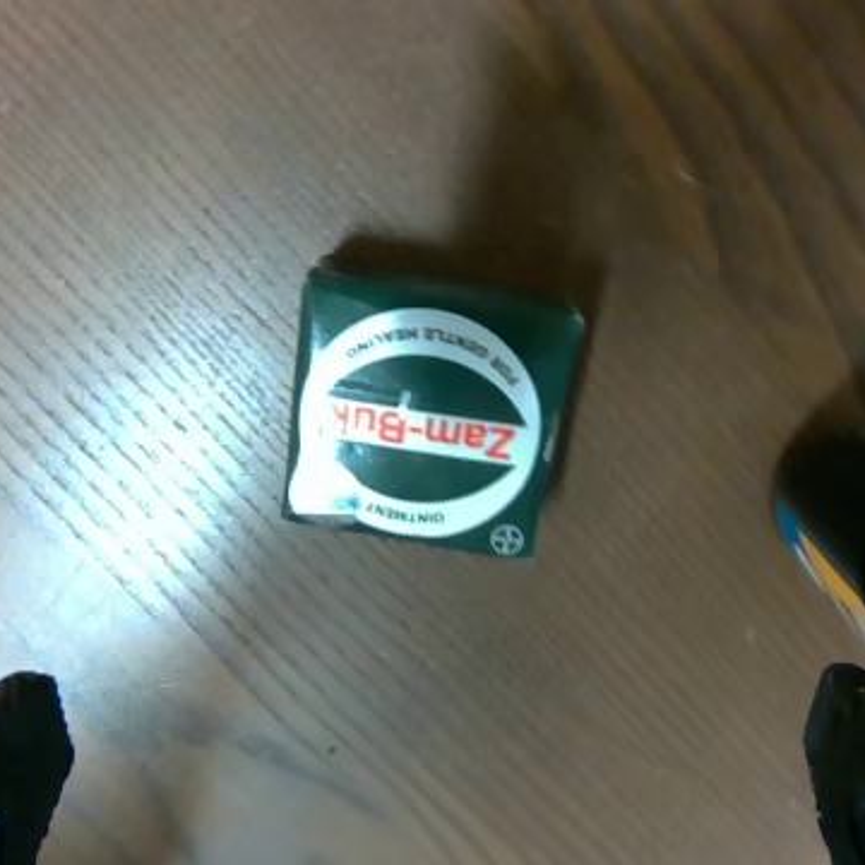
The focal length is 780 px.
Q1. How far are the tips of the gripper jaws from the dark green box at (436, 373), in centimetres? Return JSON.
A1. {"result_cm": 9}

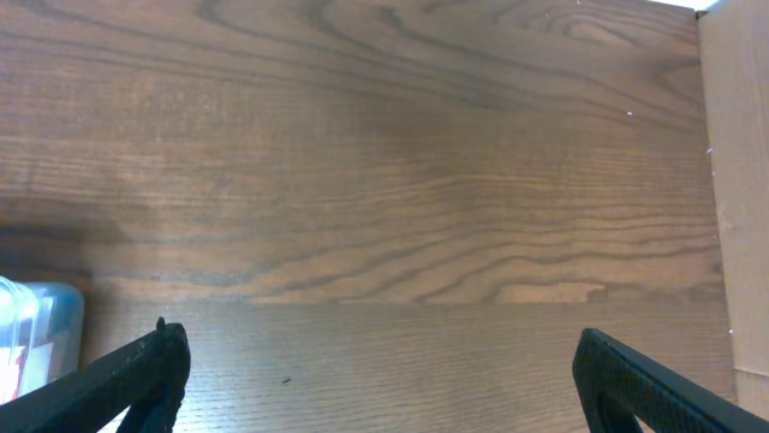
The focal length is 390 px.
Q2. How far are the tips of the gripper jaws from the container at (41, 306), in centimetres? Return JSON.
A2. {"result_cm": 26}

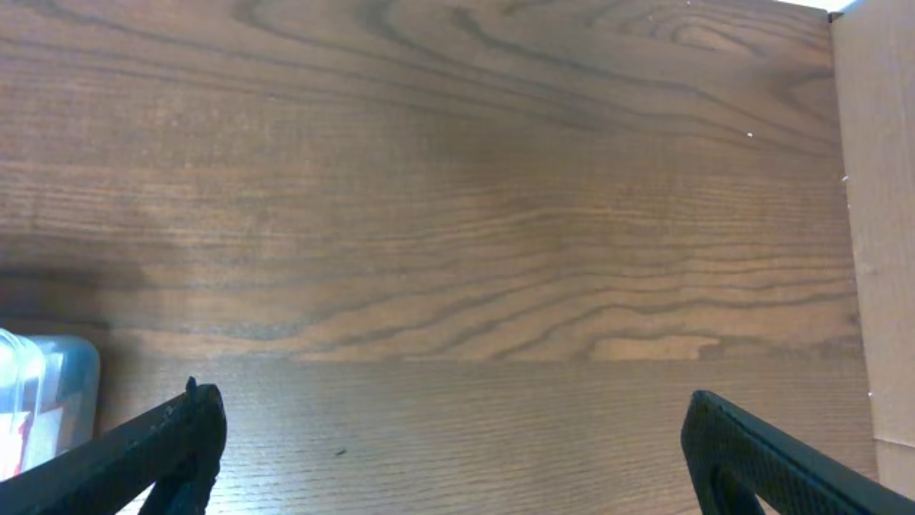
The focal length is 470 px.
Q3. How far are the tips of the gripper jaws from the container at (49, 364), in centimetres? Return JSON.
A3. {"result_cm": 26}

